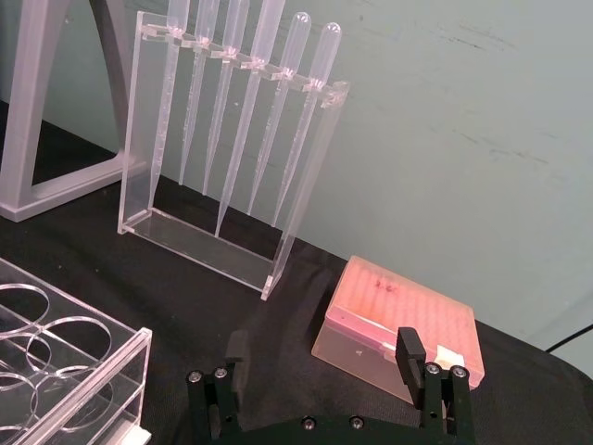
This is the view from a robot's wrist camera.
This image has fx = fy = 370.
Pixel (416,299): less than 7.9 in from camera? no
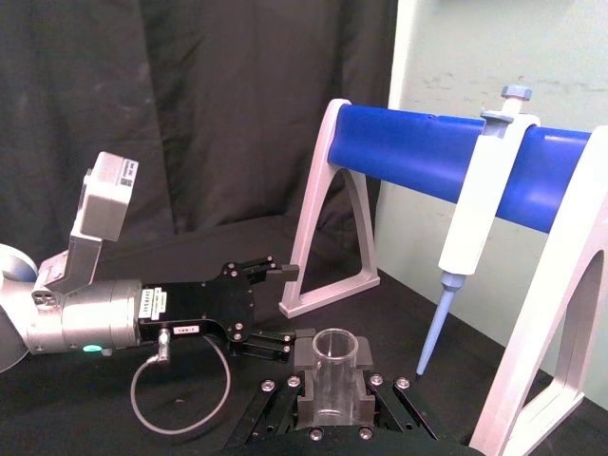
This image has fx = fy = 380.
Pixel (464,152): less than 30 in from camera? yes
